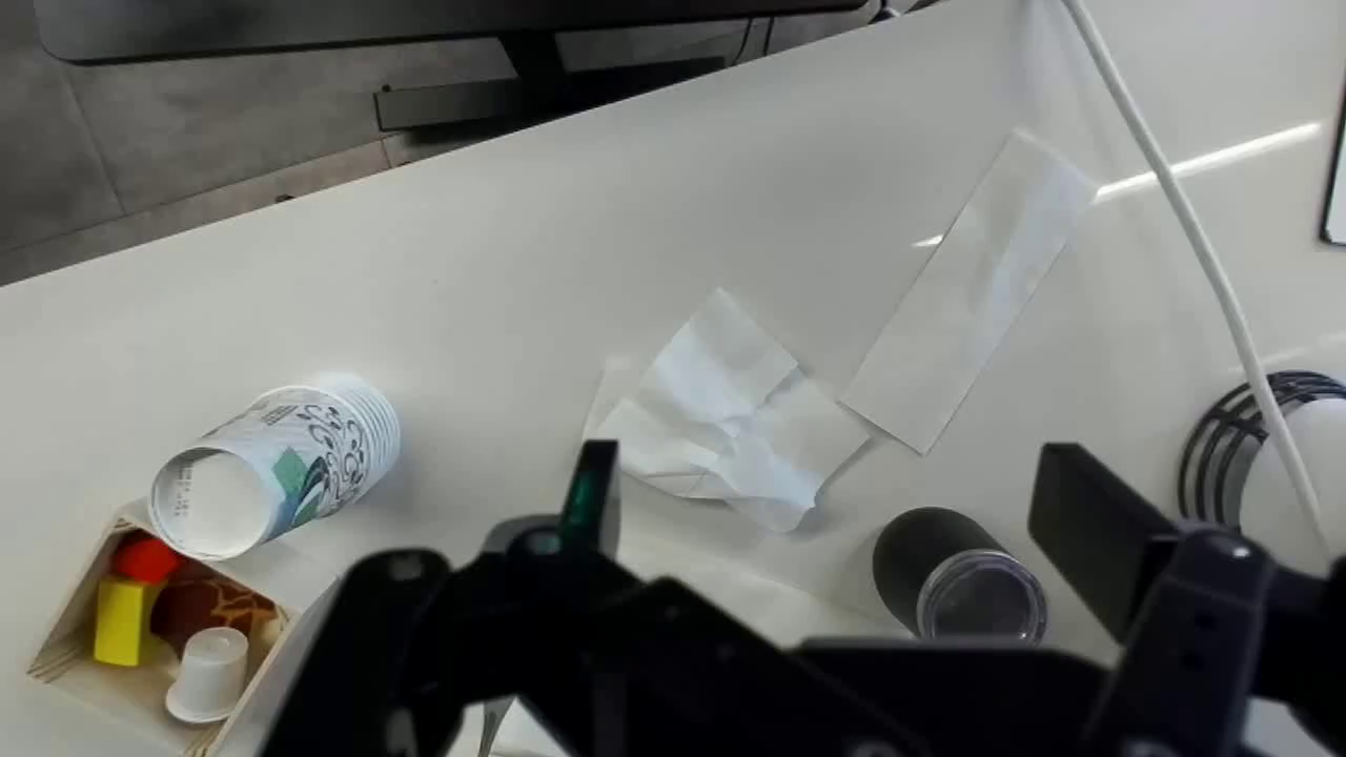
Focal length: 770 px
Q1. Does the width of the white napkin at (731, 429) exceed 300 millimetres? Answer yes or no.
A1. no

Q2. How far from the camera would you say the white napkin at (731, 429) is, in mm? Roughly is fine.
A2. 572

